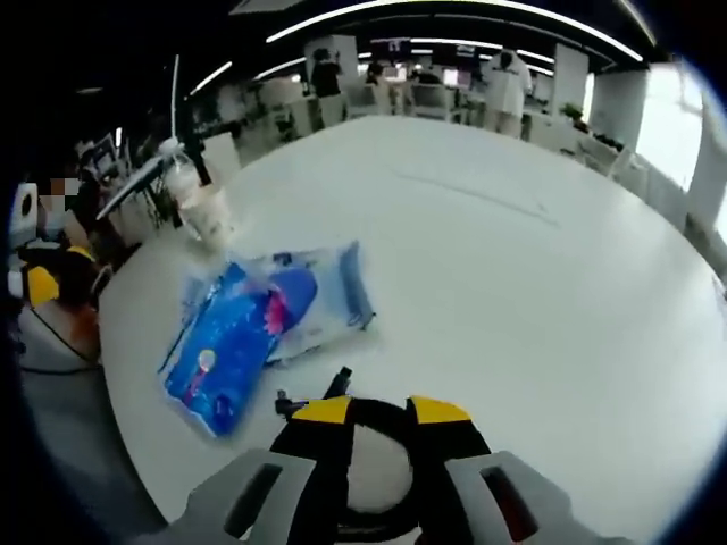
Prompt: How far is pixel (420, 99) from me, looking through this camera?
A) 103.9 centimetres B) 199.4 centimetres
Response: B

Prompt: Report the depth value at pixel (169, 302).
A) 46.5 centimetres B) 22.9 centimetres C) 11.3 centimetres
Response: B

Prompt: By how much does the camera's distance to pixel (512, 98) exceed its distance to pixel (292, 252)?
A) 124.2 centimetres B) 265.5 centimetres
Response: A

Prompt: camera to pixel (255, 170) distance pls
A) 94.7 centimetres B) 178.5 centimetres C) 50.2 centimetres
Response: C

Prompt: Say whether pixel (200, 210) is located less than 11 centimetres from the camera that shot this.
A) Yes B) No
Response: B

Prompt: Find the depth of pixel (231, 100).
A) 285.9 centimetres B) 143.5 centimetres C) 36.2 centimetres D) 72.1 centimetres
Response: A

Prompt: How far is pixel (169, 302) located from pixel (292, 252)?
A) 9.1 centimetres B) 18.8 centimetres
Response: B

